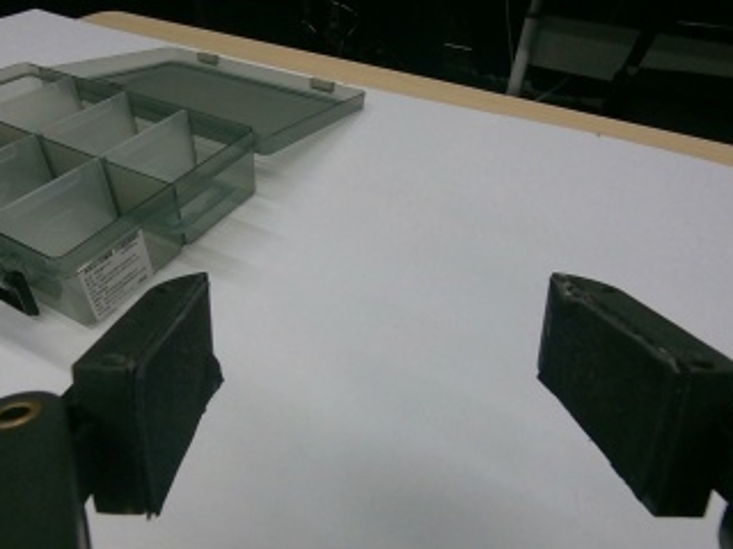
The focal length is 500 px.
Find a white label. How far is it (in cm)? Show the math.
Position in the image: (117, 273)
Edge pixels: (87, 295), (148, 255)
Apparent size = √((148 - 87)² + (295 - 255)²) = 73 px
True size ≈ 3.3 cm
Distance = focal length × true size / apparent size = 500 × 3.3 / 73 = 22.6 cm
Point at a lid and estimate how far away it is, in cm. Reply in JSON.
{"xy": [285, 104], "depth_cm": 38.2}
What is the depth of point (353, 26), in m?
1.86
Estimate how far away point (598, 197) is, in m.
0.30
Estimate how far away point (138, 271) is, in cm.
22.9
